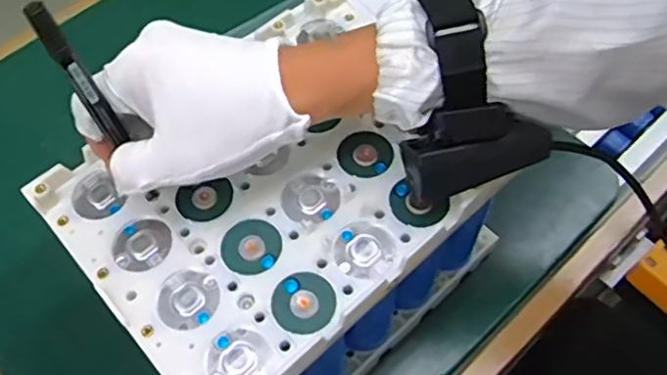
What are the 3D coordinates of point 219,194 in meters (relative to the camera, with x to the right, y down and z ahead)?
(-0.064, 0.004, 0.356)

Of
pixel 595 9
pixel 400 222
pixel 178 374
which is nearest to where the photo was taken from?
pixel 595 9

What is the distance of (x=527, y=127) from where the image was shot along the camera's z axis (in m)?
0.31

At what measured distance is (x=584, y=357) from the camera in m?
0.72

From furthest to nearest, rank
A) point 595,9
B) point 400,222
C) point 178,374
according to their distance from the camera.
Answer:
point 400,222 → point 178,374 → point 595,9

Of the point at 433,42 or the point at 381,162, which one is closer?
the point at 433,42

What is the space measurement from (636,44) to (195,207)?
23.4cm

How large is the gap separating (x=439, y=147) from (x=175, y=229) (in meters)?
0.15

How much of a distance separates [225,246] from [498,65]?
16.8 cm

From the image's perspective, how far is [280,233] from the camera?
344 millimetres

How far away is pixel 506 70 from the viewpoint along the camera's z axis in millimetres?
294

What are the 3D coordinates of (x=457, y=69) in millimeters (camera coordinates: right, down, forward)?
(58, -55, 294)

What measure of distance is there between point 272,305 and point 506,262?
24.3 centimetres

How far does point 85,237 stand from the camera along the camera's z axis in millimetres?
346

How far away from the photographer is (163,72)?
11.59 inches

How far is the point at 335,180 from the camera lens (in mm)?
359

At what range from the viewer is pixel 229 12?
75.5cm

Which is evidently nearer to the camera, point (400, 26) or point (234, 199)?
point (400, 26)

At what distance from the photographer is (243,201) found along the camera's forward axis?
355 mm

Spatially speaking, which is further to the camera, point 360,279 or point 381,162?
point 381,162

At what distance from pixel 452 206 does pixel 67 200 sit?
0.22 meters

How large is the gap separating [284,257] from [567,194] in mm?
278

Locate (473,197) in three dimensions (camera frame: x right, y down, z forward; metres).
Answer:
(0.074, 0.005, 0.339)
